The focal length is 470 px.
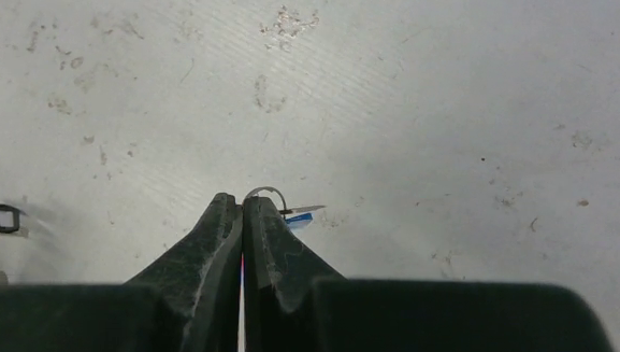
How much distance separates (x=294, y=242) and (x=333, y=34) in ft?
0.718

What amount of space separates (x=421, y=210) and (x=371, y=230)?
3.3 centimetres

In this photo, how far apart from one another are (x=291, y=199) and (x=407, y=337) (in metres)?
0.270

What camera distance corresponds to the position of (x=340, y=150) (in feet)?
0.978

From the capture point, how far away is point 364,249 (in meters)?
0.302

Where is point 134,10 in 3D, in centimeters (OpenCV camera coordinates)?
(-12.0, -11.4, 30.2)

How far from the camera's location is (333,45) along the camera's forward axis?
0.963 feet

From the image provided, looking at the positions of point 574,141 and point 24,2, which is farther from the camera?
point 24,2

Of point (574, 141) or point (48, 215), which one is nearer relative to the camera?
point (574, 141)

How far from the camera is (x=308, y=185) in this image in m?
0.301

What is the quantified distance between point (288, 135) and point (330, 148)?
2.8 centimetres

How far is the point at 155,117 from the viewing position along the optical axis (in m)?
0.306

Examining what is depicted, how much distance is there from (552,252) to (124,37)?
0.992ft

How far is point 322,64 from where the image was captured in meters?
0.295

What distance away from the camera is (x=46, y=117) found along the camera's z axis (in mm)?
313

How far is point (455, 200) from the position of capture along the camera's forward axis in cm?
29.5

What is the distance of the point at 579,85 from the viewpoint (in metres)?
0.284

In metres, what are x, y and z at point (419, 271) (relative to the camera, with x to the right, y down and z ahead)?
(0.066, 0.058, 0.300)

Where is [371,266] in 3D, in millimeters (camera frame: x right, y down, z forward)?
(37, 56, 302)

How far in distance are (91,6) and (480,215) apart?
290 millimetres
